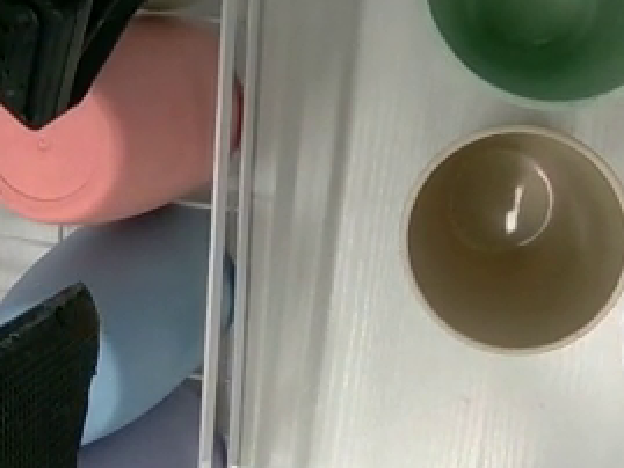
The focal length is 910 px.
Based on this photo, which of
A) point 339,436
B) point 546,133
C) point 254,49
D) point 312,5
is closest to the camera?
point 546,133

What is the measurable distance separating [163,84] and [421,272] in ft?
0.36

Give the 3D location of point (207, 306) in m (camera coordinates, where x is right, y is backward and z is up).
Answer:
(-0.040, -0.361, -0.028)

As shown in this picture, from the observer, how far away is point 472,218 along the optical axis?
15.79 inches

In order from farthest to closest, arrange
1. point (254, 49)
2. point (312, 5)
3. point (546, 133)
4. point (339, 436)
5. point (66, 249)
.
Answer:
point (339, 436), point (312, 5), point (254, 49), point (66, 249), point (546, 133)

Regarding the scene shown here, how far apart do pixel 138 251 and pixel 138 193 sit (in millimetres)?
44

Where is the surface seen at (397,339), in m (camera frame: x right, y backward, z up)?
(0.040, -0.421, -0.048)

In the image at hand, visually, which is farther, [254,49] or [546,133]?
[254,49]

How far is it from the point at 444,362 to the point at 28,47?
0.25m

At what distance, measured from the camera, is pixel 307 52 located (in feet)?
1.33

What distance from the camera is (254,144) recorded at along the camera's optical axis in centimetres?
41.6

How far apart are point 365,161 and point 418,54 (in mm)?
54

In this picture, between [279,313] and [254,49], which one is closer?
[254,49]

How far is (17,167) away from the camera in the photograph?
291 millimetres

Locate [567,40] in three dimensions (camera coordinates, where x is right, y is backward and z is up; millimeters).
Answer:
(110, -380, 83)

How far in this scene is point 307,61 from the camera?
1.335 ft

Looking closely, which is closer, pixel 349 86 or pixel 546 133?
pixel 546 133

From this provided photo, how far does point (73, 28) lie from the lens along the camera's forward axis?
0.23 metres

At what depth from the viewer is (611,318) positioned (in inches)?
15.92

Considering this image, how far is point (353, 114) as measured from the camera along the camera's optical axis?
408 mm

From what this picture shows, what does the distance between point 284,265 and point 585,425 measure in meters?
0.16

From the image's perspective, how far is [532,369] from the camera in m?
0.41

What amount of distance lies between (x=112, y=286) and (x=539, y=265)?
174mm
